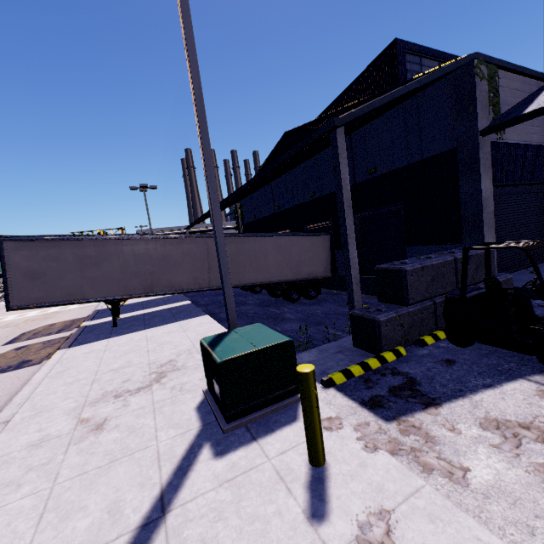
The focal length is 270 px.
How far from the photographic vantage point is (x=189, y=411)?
4734 millimetres

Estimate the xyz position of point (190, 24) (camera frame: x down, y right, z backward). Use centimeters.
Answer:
(-477, -156, -523)

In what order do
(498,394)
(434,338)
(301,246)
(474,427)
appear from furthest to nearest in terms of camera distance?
1. (301,246)
2. (434,338)
3. (498,394)
4. (474,427)

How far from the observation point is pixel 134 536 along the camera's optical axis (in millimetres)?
2703

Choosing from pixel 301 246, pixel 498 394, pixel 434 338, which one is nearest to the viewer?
pixel 498 394

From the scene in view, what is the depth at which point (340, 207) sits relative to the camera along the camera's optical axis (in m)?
7.01

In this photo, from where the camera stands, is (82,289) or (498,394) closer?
(498,394)

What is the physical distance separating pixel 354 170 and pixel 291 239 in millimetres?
4917

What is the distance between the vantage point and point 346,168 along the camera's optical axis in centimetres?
686

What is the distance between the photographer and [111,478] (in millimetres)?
3475

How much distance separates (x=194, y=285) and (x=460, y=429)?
11.6 metres

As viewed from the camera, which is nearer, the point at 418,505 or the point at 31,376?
the point at 418,505

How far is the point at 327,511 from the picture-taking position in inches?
106

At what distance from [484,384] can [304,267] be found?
1175cm

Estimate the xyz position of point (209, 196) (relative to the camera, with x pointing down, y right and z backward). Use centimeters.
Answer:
(-153, -127, -553)

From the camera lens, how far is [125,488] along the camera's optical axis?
10.8 ft

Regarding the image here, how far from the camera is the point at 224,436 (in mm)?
3982

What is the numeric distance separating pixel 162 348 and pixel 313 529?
6.86 m

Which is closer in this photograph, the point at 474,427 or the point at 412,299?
the point at 474,427

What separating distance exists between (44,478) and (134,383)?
2503mm

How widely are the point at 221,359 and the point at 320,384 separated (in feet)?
7.46

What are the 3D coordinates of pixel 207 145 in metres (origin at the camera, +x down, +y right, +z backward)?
(-2.53, -1.29, -5.45)

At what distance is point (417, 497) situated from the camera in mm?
2709
